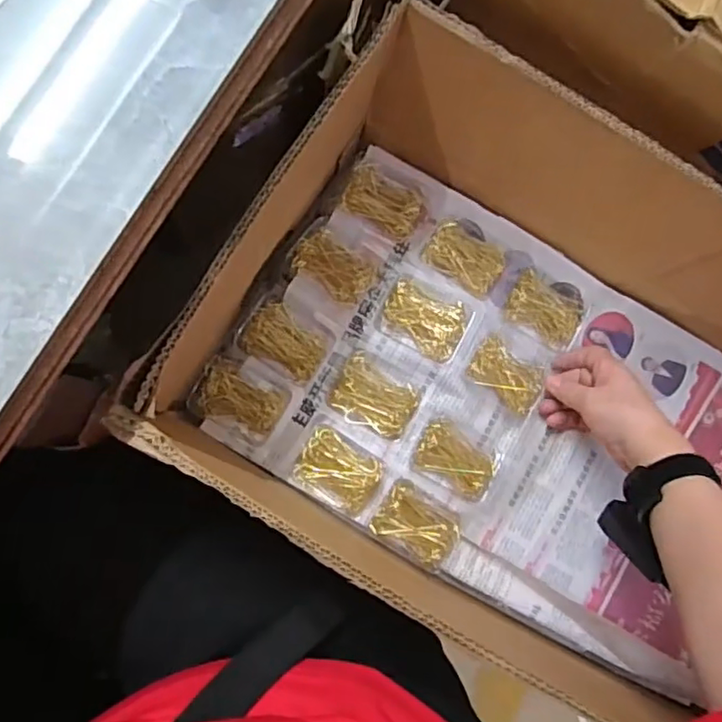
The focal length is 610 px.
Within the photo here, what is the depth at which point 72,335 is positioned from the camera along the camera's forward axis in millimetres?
299

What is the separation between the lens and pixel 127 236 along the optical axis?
1.000ft

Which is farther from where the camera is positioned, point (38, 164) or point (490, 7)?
point (490, 7)

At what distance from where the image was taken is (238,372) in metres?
0.553

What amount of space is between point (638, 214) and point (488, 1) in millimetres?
202

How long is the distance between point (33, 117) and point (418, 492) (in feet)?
1.298

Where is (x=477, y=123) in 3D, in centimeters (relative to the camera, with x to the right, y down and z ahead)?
(9.2, -18.3, 48.8)

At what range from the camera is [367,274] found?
0.564m

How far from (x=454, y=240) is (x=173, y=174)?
1.042 ft

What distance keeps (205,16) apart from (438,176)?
0.991 feet

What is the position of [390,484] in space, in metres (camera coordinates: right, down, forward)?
(0.028, 0.113, 0.546)

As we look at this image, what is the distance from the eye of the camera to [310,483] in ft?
1.763

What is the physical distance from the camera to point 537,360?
1.911ft

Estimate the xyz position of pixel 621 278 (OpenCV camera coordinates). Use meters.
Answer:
(0.257, -0.078, 0.599)

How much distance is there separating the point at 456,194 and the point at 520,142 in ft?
0.399

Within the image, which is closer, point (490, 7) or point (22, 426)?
point (22, 426)

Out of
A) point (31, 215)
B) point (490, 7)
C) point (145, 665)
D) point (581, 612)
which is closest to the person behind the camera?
point (31, 215)

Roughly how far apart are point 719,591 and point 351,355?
1.083 ft

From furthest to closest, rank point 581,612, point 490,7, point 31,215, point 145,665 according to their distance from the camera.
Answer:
point 581,612, point 490,7, point 145,665, point 31,215

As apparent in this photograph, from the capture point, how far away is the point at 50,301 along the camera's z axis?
11.38 inches

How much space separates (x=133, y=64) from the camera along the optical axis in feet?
1.004

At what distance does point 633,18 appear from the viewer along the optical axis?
458mm
